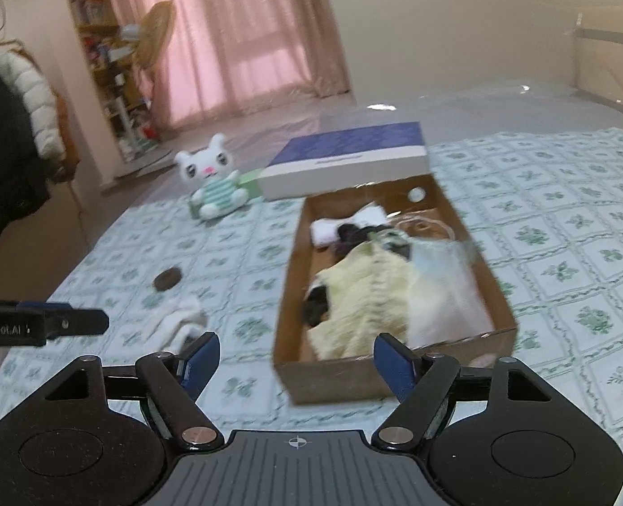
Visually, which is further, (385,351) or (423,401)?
(385,351)

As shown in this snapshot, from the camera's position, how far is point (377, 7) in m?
1.131

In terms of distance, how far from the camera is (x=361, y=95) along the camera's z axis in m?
1.364

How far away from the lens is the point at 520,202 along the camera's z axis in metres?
0.483

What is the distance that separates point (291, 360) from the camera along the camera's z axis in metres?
0.324

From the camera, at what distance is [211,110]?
2.125 metres

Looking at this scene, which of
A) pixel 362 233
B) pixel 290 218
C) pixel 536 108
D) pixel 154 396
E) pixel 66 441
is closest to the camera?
pixel 66 441

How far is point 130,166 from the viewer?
1.701m

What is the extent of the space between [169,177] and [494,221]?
104.1 cm

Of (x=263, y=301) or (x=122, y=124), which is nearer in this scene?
(x=263, y=301)

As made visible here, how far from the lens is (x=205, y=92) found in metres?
2.060

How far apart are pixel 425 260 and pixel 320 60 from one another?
193.6 cm

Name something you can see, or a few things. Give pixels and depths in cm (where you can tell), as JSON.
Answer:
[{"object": "brown ring", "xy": [167, 279]}, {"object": "crumpled white cloth", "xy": [177, 316], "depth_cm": 40.5}, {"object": "yellow towel", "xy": [361, 303], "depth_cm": 32.9}, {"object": "brown cardboard box", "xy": [289, 271], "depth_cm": 38.8}, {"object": "white plush bunny", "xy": [213, 186], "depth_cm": 69.3}, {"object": "blue-topped white box", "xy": [347, 159], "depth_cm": 65.6}]

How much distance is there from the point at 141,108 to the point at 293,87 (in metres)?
1.096

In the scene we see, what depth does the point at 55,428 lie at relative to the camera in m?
0.050

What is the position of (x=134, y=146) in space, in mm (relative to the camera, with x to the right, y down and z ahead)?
(-1015, -623, 1678)

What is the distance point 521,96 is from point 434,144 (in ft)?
2.308

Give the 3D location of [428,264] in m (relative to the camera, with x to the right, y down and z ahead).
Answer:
(0.123, 0.012, 0.340)
